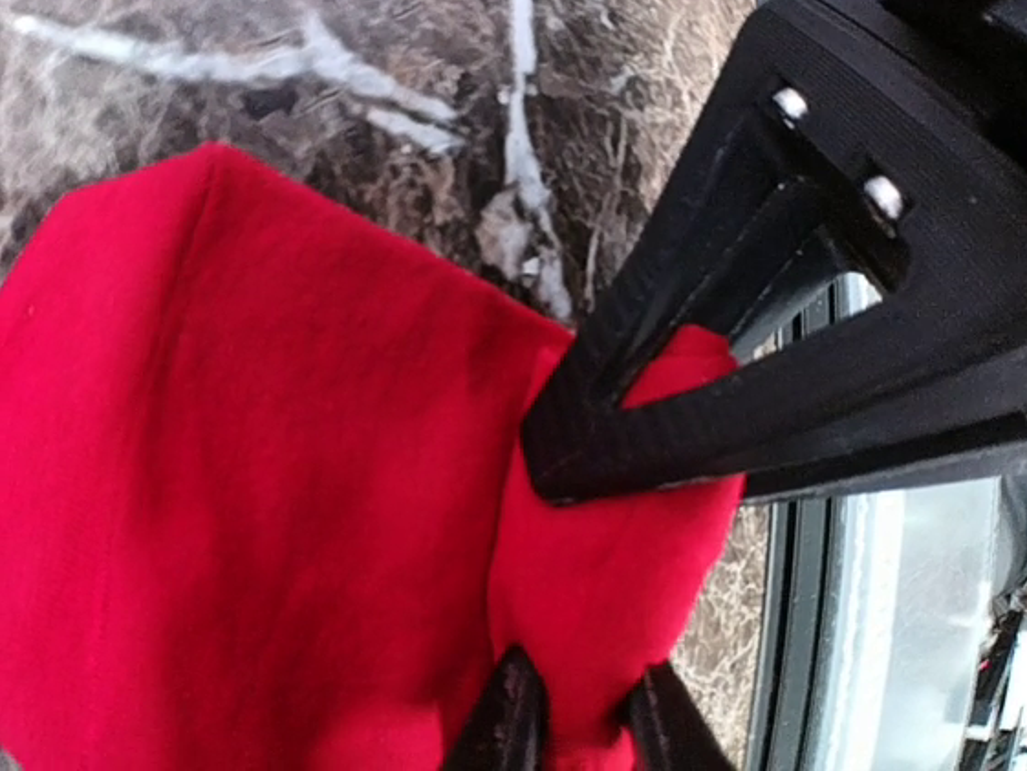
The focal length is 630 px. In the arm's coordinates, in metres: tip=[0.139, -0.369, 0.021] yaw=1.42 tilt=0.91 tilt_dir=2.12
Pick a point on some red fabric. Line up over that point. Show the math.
Red fabric: at (279, 542)
Spot straight below the gripper: (531, 644)
Offset right in the picture ~ -0.043 m
Offset up in the picture ~ 0.024 m
Picture right, in the arm's axes = (cos(yaw), sin(yaw)) = (cos(1.42), sin(1.42)) = (0.150, 0.989)
Picture up, in the arm's axes = (-sin(yaw), cos(yaw)) = (-0.989, 0.150)
Move = offset right * picture right + offset up * picture up = -0.043 * (0.150, 0.989) + 0.024 * (-0.989, 0.150) = (-0.030, -0.039) m
New position = tip + move = (0.139, -0.369) + (-0.030, -0.039) = (0.109, -0.408) m
Distance to move = sqrt((-0.030)**2 + (-0.039)**2) = 0.049 m
Lined up already (within 0.02 m)? 0.049 >= 0.02, so no
